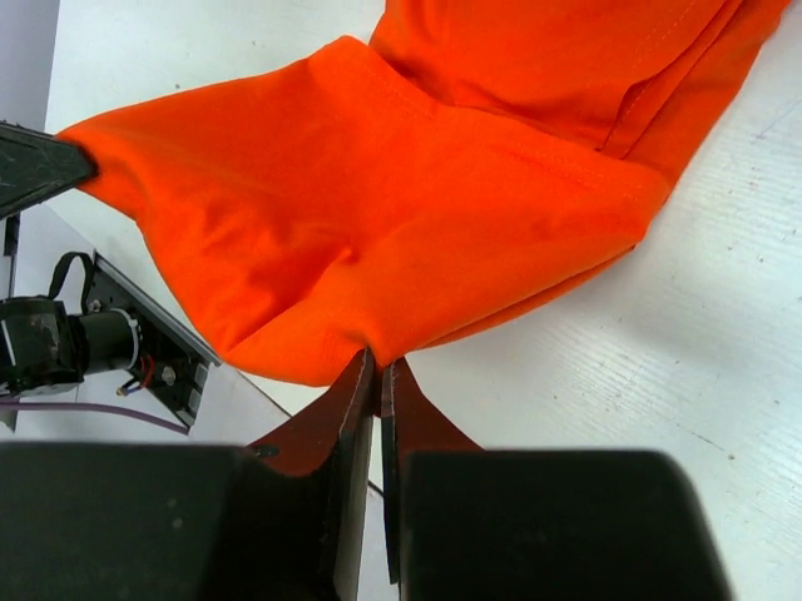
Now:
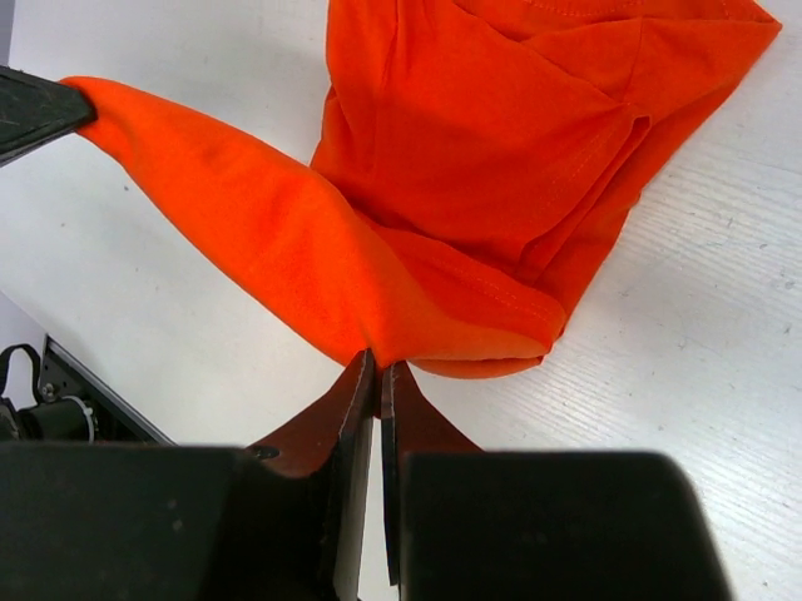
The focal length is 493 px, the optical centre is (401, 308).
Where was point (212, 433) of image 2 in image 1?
hidden
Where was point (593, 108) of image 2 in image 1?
out of view
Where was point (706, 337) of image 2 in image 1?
out of view
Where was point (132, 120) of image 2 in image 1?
moved
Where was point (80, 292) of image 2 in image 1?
hidden
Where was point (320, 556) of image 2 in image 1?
on the gripper
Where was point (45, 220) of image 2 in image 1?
hidden
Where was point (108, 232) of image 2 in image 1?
hidden
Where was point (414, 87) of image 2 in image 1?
out of view
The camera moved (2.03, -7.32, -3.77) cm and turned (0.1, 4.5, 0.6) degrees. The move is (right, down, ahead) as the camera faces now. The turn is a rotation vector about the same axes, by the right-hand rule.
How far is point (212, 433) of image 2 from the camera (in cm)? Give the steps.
Same point in image 1: hidden, so can't triangulate
Depth ~ 45.2 cm
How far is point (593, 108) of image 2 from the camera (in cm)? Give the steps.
Same point in image 1: out of view, so can't triangulate
Depth ~ 26.7 cm
